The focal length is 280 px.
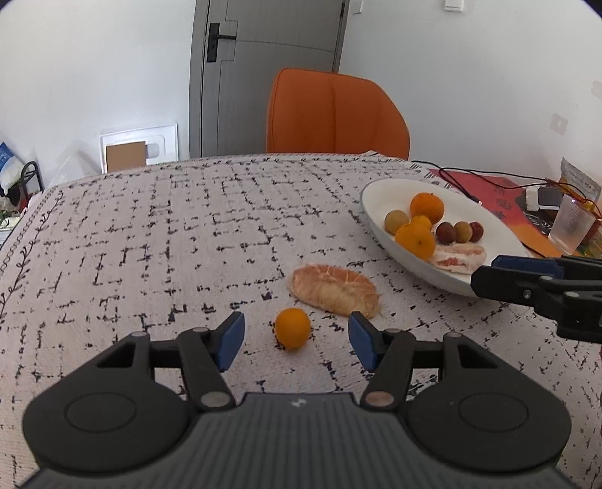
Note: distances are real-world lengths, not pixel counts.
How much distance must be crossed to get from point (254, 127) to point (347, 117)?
0.949 metres

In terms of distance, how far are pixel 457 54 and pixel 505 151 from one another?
1.418 ft

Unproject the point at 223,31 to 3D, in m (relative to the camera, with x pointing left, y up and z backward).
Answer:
(0.398, 1.172, -1.113)

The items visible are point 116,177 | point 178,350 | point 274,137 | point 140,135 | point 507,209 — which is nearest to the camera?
point 178,350

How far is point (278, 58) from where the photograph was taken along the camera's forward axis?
1.328m

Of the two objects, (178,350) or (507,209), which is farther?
(507,209)

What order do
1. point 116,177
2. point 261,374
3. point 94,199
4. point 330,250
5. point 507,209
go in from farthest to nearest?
point 507,209 → point 116,177 → point 94,199 → point 330,250 → point 261,374

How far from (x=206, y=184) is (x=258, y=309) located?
206 mm

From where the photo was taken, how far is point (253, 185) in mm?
342

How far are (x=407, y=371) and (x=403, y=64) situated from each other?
1386 mm

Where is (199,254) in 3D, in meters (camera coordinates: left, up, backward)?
(0.083, -0.003, -0.228)

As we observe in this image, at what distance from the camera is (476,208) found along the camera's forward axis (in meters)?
0.314

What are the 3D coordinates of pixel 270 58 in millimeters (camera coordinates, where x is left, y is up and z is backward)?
(156, 1092, -1311)

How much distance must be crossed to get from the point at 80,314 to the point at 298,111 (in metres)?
0.646

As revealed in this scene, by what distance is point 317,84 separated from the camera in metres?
0.676

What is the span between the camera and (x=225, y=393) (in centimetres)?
6.1

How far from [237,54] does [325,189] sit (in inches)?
54.02

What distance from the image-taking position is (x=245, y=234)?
25.5 centimetres

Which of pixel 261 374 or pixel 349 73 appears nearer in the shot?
pixel 261 374

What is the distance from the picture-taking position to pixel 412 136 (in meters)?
1.108

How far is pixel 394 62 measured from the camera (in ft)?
3.491

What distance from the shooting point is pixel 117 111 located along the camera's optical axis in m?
1.161
